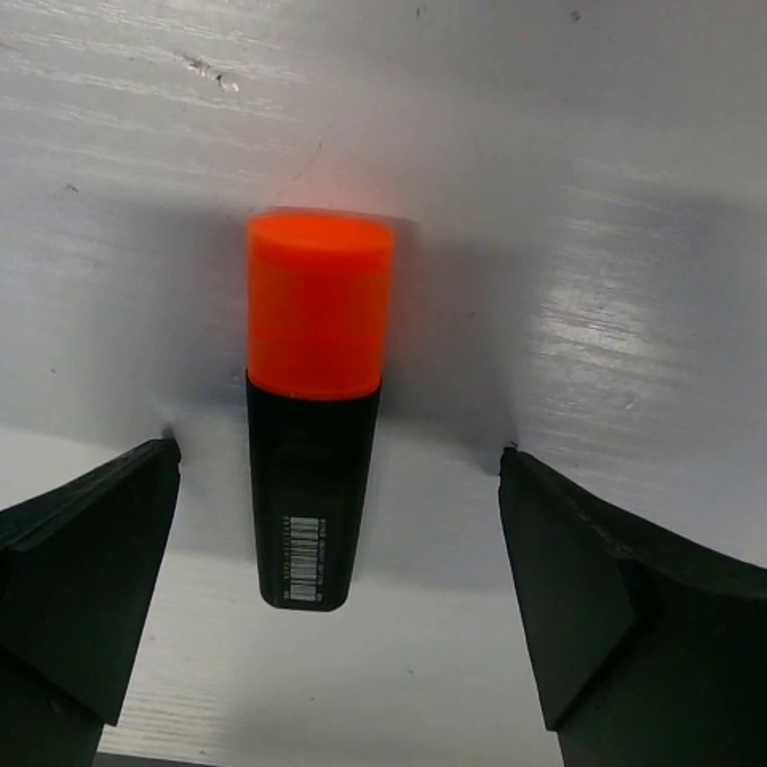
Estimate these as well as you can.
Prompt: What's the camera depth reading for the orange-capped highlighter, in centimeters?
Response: 10.8 cm

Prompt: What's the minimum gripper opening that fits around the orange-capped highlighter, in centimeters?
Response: 2.6 cm

